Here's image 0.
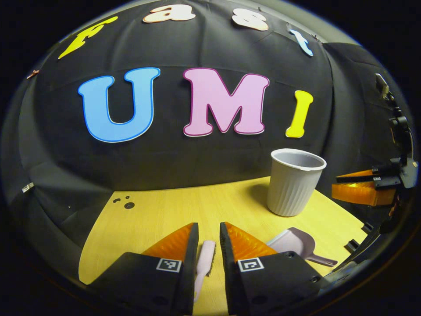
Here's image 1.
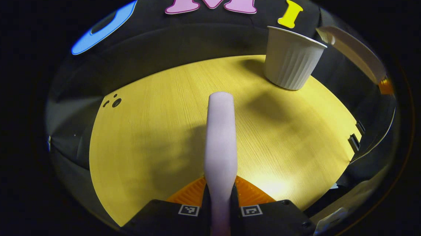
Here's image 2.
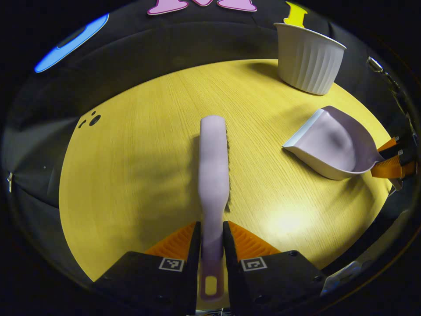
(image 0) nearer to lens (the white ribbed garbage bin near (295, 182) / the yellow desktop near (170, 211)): the white ribbed garbage bin
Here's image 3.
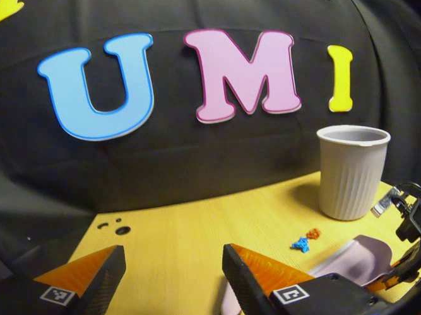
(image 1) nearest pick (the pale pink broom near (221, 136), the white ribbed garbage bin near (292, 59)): the pale pink broom
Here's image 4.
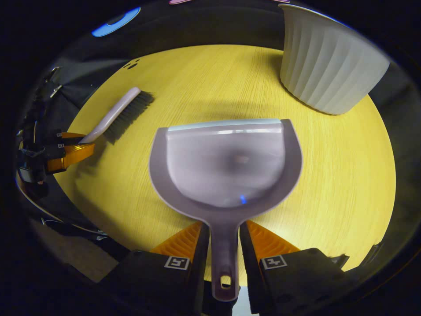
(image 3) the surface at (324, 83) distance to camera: 61.4 cm
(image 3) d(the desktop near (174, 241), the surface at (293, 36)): 81.5 cm
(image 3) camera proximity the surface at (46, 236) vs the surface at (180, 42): the surface at (180, 42)
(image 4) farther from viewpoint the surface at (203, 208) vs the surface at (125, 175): the surface at (125, 175)
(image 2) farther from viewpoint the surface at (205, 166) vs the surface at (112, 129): the surface at (112, 129)
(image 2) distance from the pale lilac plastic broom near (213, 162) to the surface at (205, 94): 21.9 cm
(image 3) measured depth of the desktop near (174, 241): 50.4 cm
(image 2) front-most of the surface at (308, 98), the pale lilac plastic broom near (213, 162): the pale lilac plastic broom near (213, 162)
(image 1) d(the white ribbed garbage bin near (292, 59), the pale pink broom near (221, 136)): 32.6 cm
